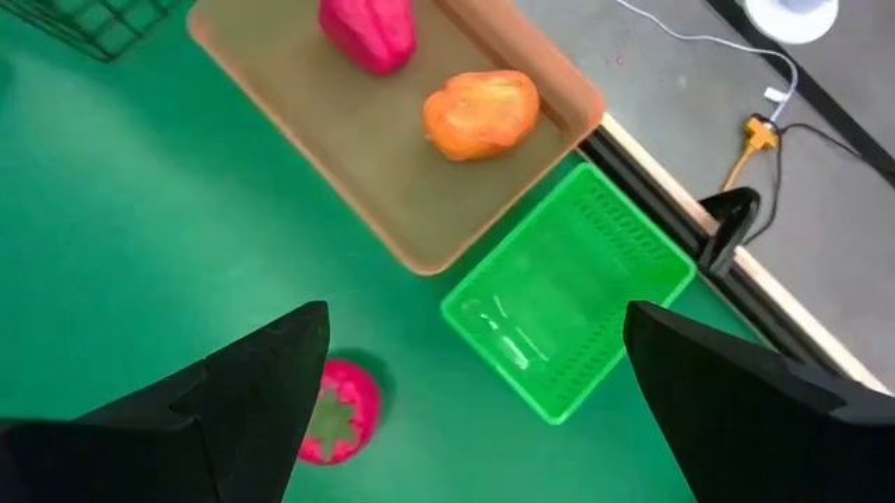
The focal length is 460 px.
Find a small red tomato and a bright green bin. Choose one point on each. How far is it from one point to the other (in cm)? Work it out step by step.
Small red tomato: at (343, 425), depth ≈ 28.6 cm
Bright green bin: at (585, 259), depth ≈ 37.1 cm
Gap across the image ≈ 20.6 cm
Depth gap = 37.1 - 28.6 = 8.5 cm
Total distance = √(gap across the image² + depth gap²) = √(20.6² + 8.5²) = 22.3 cm
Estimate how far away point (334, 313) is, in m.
0.356
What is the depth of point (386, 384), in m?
0.351
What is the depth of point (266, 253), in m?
0.360
